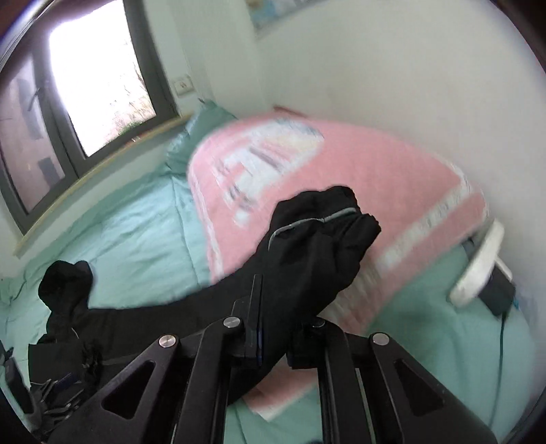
the spot at pixel (175, 66) ↔ the spot at pixel (367, 237) distance (inches): 38
the spot at pixel (201, 114) ↔ the spot at pixel (371, 88) distance (inches): 21
the spot at pixel (367, 237) depth from viewpoint (inches): 5
the spot at pixel (175, 66) distance from viewpoint (inches): 24
